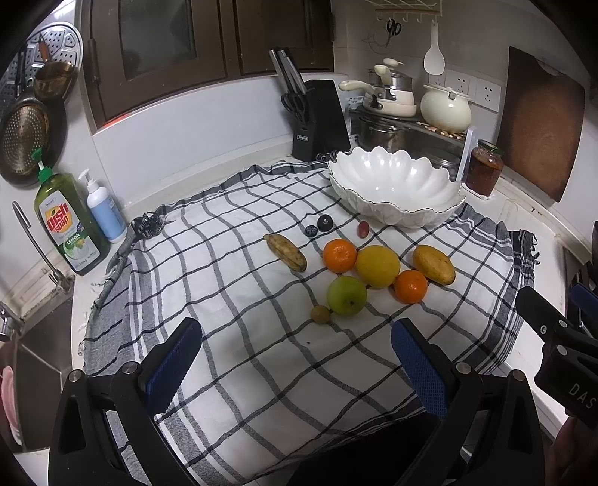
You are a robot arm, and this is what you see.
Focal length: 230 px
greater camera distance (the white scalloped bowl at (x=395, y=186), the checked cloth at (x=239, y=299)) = white scalloped bowl
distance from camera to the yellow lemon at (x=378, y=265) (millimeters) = 280
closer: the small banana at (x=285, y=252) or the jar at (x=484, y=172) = small banana
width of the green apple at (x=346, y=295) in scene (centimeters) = 5.0
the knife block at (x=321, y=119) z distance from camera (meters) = 0.527
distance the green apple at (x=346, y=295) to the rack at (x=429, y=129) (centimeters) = 54.7
